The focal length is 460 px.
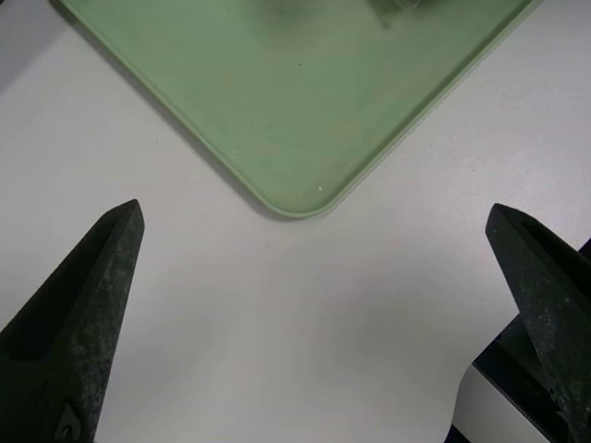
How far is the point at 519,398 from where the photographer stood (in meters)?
0.401

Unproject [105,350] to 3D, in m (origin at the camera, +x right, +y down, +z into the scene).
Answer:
(-0.040, 0.027, 0.094)

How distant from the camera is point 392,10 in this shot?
334 millimetres

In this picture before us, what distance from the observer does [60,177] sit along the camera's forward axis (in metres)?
0.317

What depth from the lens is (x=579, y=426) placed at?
3.46 inches

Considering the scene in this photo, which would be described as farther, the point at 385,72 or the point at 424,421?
the point at 385,72

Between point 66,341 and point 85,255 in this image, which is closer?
point 66,341

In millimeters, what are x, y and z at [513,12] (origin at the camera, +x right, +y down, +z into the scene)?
(156, -149, 336)

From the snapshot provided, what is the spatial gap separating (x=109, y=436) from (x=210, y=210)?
167 mm

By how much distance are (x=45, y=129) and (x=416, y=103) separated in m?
0.262

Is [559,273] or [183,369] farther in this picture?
[183,369]

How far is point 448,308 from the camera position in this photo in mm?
316

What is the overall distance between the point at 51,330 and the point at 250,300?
237 millimetres

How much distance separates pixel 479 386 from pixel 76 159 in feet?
1.220

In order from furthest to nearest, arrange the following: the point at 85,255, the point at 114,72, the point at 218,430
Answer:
the point at 114,72 → the point at 218,430 → the point at 85,255

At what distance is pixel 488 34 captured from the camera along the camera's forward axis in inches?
13.16

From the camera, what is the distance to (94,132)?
1.054 feet

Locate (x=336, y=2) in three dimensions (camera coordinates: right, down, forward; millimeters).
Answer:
(29, -156, 333)

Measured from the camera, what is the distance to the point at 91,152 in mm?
320

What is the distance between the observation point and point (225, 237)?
0.316 meters

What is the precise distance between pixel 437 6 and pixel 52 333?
34.1 centimetres

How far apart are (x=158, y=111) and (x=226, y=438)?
23.0cm

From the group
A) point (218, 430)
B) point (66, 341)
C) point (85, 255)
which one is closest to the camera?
point (66, 341)
